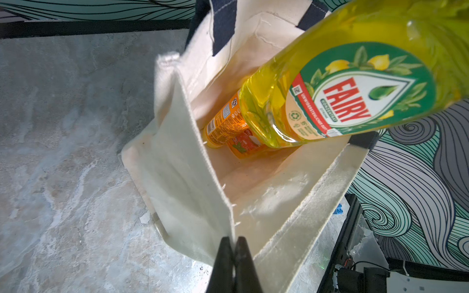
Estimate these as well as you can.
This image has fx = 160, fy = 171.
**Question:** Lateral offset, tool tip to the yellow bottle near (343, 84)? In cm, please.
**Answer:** right: 7.8 centimetres

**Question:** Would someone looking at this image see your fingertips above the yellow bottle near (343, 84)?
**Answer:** no

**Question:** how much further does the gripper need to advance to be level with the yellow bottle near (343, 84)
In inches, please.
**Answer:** 2.3 inches

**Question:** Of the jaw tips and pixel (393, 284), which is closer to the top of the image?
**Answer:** the jaw tips

